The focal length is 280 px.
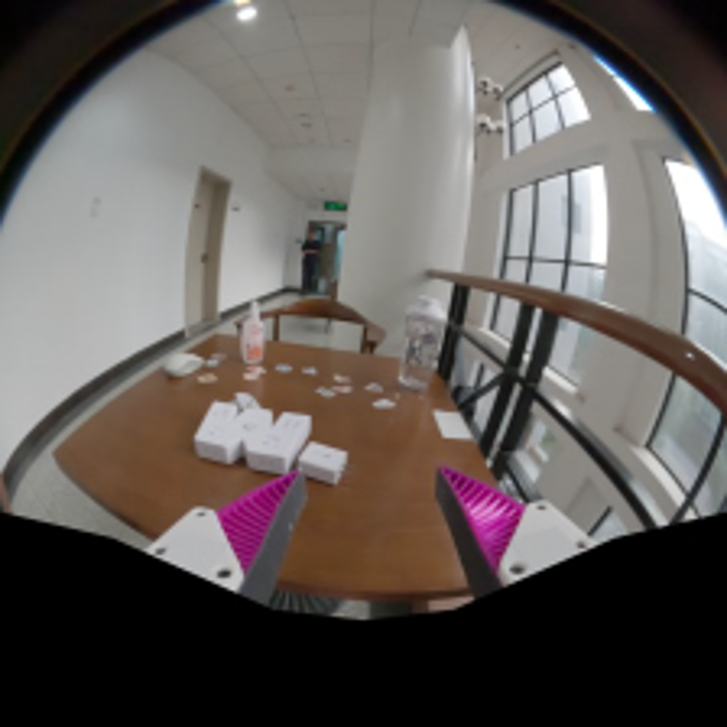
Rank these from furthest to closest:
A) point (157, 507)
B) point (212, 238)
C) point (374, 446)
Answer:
point (212, 238), point (374, 446), point (157, 507)

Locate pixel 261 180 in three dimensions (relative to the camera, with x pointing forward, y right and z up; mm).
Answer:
(4123, -1868, 3316)

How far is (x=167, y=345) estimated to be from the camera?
8.255 ft

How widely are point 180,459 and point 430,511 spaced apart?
339 millimetres

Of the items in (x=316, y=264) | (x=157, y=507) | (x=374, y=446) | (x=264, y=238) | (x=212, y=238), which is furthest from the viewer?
(x=316, y=264)

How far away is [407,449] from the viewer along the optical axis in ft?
1.420

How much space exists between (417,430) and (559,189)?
5.595 metres

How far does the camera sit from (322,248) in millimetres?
6905

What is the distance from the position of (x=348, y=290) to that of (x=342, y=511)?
1.663m

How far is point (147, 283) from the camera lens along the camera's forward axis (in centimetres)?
203.1

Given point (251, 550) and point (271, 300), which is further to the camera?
point (271, 300)

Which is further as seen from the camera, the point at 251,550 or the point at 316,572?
the point at 316,572

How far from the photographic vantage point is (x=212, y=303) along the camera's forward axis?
3.540m

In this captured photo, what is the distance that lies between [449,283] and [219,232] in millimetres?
3255

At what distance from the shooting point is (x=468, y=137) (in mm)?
1451

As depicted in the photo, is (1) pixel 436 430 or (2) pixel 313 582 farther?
(1) pixel 436 430

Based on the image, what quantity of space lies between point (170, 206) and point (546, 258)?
5.873 metres

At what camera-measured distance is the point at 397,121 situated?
1.383 m

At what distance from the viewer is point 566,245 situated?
3.582m

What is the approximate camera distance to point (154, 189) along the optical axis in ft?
5.489

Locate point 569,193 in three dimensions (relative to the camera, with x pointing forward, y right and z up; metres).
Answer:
(3.104, 3.472, 2.863)

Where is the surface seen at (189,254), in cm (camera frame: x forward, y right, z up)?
(291.0, -220.8, 136.7)

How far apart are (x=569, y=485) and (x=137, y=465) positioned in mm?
3233
